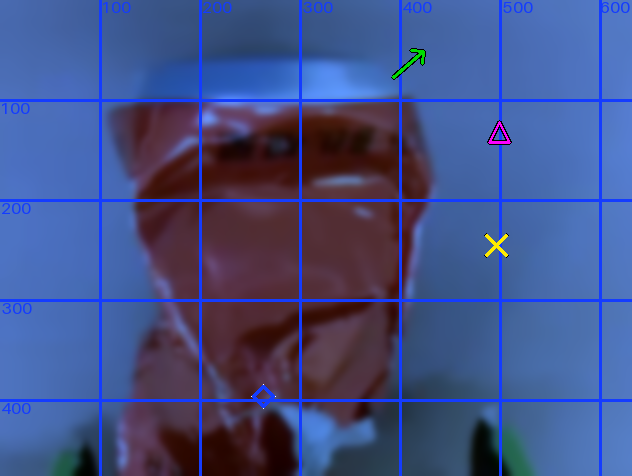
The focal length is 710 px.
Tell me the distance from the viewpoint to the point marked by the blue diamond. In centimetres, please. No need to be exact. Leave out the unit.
10

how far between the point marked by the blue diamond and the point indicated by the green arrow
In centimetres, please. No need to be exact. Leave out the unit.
8

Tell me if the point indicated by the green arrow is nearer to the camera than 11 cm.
no

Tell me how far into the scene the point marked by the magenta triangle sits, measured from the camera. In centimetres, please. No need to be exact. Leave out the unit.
15

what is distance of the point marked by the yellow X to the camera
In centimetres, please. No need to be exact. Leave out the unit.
15

